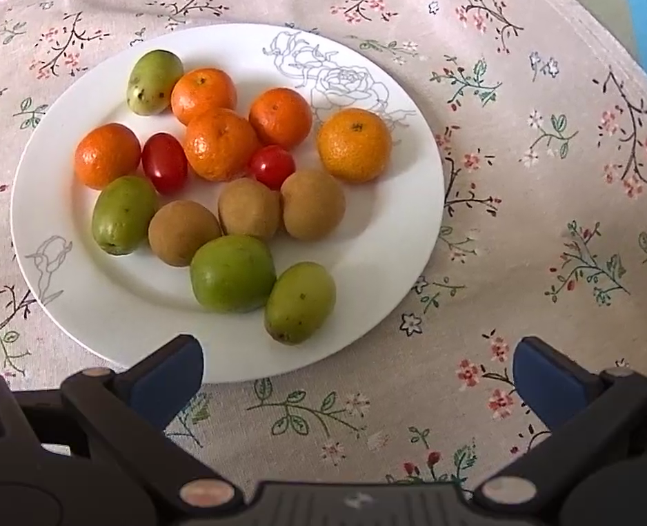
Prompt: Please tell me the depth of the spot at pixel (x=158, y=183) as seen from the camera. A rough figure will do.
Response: 219 mm.

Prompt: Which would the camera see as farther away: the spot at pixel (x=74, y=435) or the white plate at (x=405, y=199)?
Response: The white plate at (x=405, y=199).

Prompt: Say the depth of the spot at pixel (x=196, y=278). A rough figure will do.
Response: 187 mm.

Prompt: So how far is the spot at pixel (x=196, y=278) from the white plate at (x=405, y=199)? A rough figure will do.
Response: 100 mm.

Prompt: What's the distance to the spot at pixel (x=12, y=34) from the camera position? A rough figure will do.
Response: 276 mm.

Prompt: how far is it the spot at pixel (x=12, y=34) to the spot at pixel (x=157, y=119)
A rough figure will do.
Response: 150 mm.

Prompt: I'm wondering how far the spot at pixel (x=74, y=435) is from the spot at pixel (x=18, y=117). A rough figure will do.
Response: 244 mm.

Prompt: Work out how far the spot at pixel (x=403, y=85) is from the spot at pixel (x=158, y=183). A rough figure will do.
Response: 144 mm.

